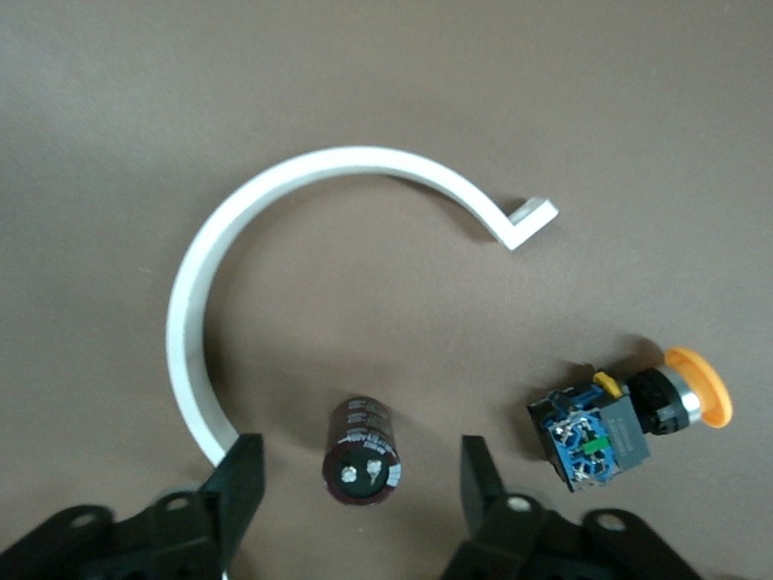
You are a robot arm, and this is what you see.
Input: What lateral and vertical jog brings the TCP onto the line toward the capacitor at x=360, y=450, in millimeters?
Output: 1 mm left and 3 mm up to line up with the capacitor at x=360, y=450.
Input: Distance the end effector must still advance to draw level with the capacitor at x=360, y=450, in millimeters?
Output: Looks like 11 mm.
